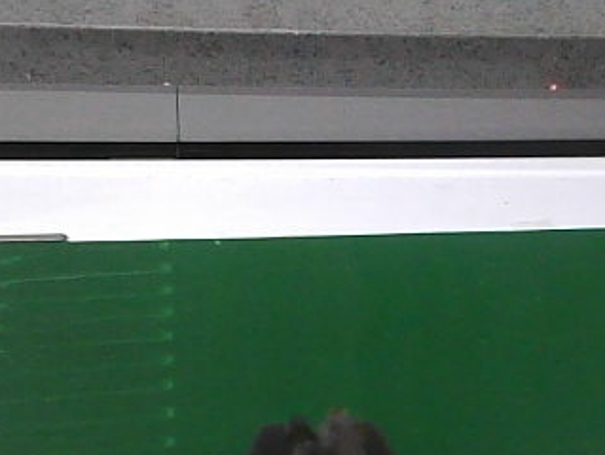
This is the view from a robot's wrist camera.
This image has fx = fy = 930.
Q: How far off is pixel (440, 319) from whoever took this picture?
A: approx. 42.0cm
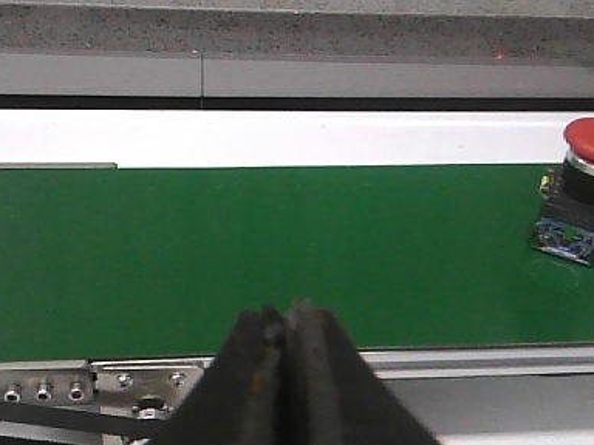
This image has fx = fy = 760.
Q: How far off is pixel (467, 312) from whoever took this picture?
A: approx. 39.5cm
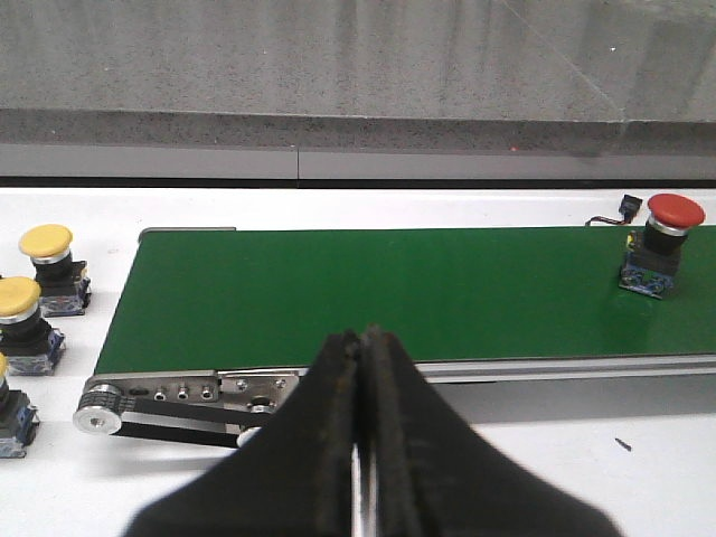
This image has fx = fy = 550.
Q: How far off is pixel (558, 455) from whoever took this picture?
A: approx. 39.5cm
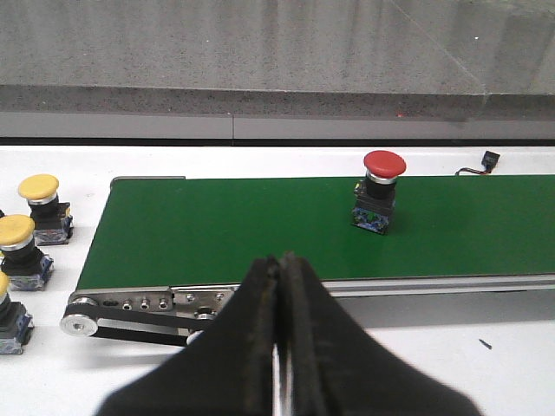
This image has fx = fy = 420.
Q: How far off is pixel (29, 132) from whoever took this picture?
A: approx. 61.9cm
